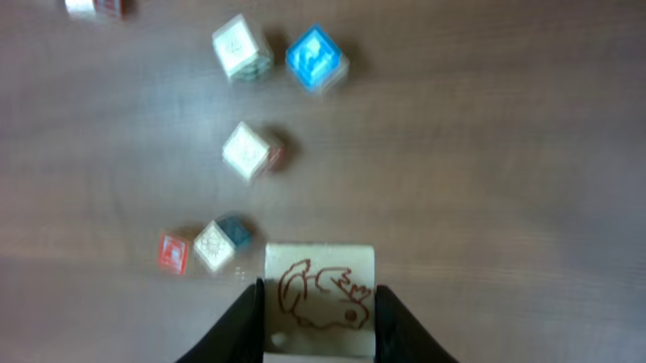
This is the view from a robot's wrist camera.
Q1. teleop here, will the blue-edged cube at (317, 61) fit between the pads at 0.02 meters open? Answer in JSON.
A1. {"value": false}

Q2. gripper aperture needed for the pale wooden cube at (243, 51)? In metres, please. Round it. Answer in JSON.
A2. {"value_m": 0.04}

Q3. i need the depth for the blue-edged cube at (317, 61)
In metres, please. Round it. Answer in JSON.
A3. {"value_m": 0.23}

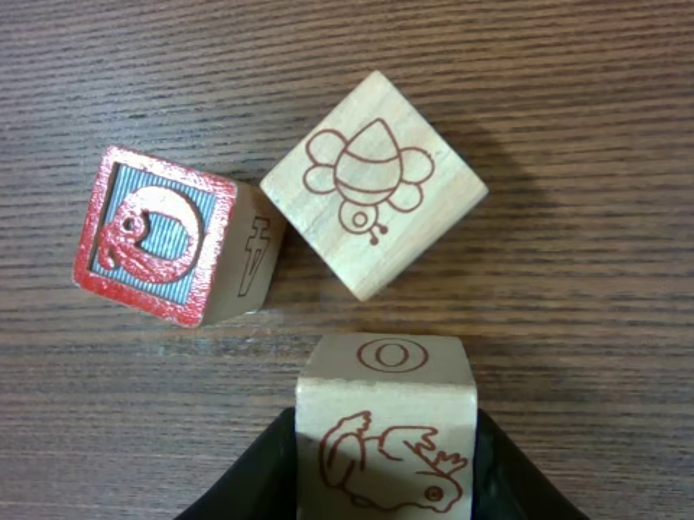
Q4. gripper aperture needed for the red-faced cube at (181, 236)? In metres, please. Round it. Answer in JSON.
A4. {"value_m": 0.03}

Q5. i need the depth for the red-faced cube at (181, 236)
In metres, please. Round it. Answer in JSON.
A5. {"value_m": 0.09}

